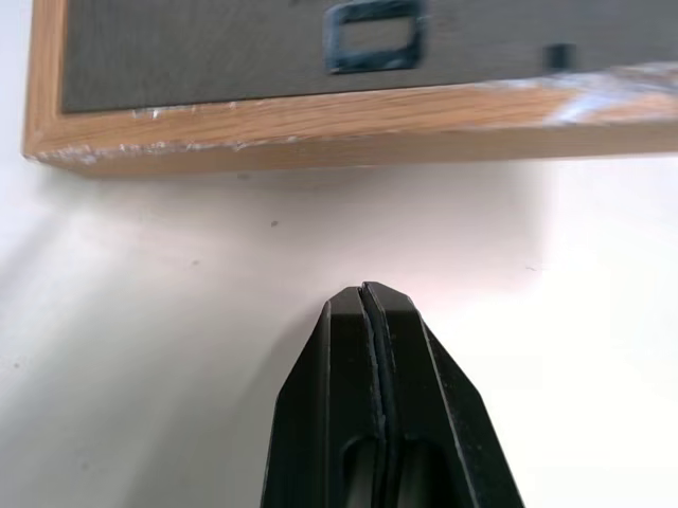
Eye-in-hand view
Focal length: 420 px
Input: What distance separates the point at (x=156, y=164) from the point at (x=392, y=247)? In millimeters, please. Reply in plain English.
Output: distance from the point at (x=156, y=164) to the point at (x=392, y=247) is roughly 62 mm
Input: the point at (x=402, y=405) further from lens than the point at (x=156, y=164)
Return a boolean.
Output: false
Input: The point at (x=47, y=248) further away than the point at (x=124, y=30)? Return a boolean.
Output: true
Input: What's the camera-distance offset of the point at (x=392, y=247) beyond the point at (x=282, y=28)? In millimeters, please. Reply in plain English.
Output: From the camera, the point at (x=392, y=247) is more distant than the point at (x=282, y=28) by 22 mm.
